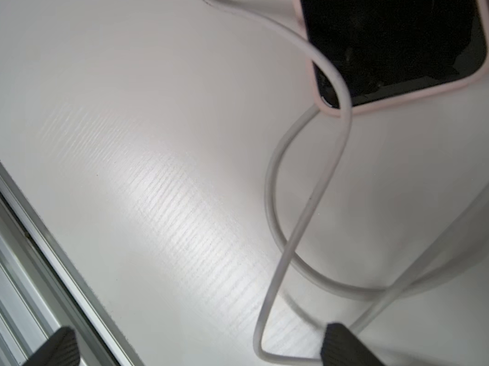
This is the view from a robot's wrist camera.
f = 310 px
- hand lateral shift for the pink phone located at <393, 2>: Right by 3.6 inches.
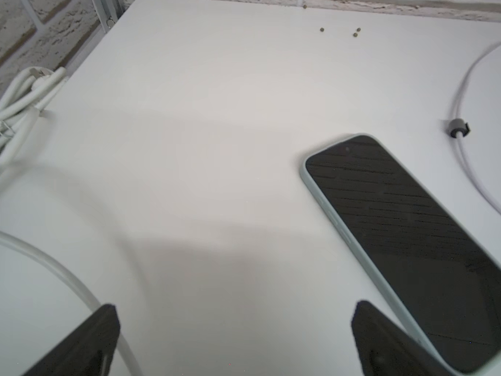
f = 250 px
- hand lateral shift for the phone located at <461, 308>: Right by 4.9 inches.
